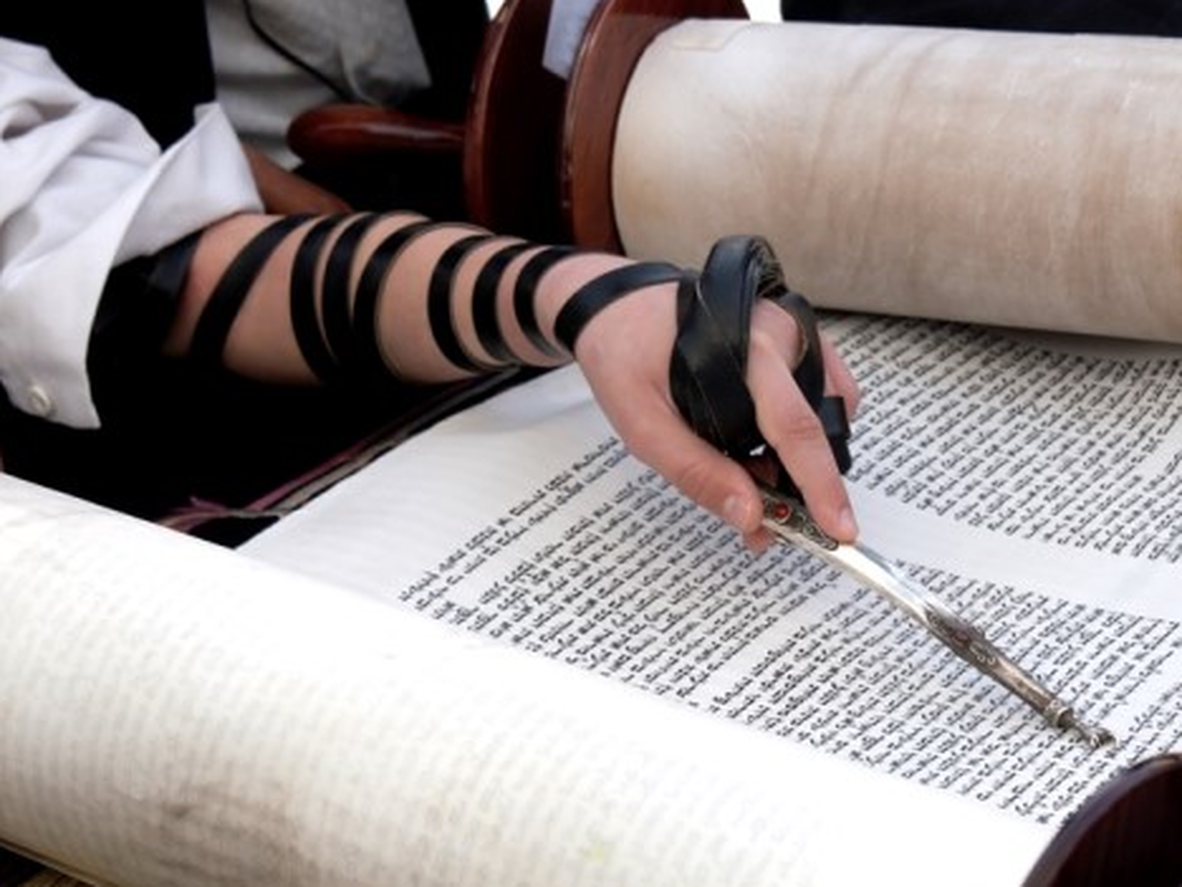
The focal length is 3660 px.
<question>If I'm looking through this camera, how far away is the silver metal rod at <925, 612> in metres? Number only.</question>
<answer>1.36</answer>
